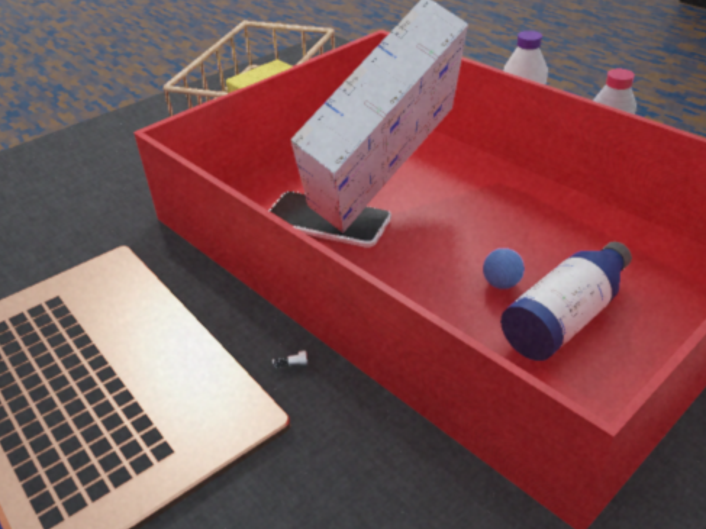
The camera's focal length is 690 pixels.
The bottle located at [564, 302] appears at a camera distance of 24.7 in.
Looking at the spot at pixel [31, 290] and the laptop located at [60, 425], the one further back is the spot at pixel [31, 290].
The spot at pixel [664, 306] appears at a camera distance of 27.4 in.
